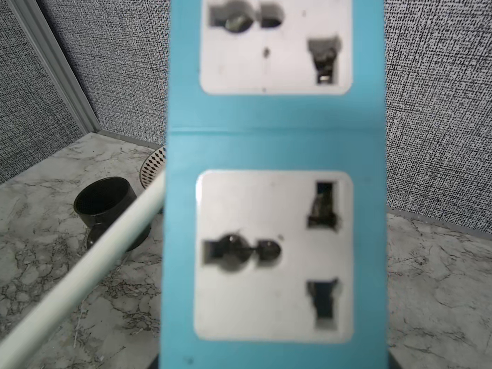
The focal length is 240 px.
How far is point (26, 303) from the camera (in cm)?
36.4
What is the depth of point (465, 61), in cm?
31.4
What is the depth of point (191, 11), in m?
0.064
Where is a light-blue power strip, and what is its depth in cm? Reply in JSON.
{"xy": [268, 132], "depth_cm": 6.0}
